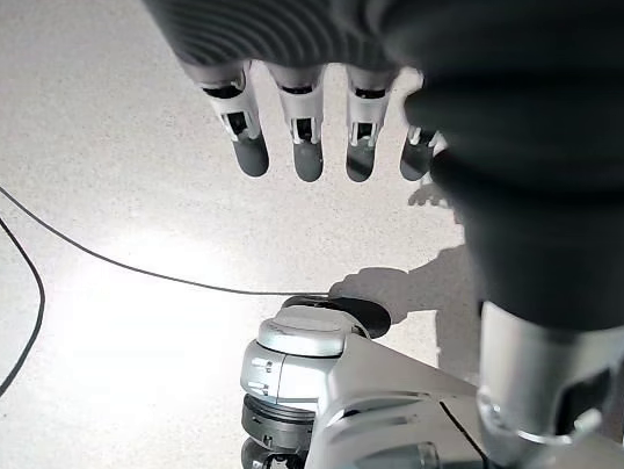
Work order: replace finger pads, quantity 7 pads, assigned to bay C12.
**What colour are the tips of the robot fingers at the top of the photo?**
The fingertips are dark grey.

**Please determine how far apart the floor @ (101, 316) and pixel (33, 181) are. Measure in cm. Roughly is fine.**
26cm.

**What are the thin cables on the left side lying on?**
On the floor

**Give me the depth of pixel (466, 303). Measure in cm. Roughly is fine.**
69cm.

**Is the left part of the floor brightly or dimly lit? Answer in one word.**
Brightly

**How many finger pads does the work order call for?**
7 pads

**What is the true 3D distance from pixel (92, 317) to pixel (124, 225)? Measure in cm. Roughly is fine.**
17cm.

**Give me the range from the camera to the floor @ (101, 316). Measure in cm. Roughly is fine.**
62cm.

